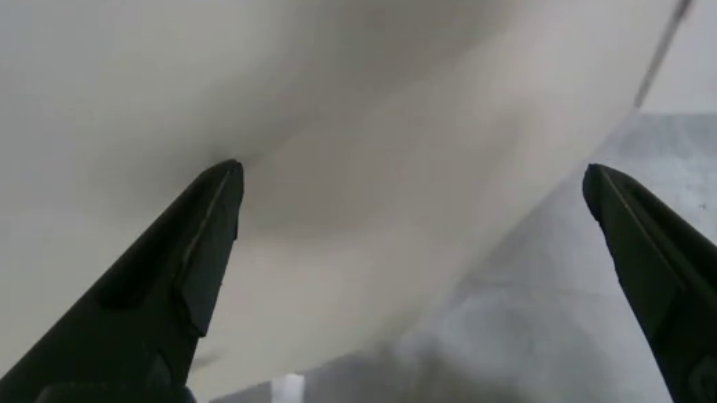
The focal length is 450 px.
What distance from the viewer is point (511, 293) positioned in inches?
26.10

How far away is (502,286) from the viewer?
2.201 ft

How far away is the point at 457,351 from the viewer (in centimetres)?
67.8

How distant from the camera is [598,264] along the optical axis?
0.619m

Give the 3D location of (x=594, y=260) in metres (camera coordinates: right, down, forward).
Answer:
(0.333, 0.083, 0.621)

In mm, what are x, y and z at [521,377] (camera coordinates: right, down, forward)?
(230, 249, 633)

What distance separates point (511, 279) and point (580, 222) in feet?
0.425

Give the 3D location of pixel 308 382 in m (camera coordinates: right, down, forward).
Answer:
(-0.082, 0.303, 0.768)

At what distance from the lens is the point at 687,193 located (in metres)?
0.582

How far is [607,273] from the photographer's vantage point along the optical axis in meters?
0.612

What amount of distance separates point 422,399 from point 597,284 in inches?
12.09

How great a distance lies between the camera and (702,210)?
571mm

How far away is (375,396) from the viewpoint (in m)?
0.717

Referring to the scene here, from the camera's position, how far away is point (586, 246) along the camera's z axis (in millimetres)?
629
